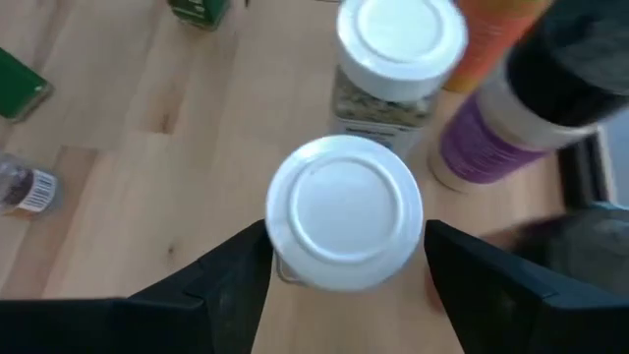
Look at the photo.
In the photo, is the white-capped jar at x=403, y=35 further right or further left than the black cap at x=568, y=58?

Left

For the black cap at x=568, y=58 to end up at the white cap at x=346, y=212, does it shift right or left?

Left

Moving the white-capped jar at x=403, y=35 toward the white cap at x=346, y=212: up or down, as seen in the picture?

Down

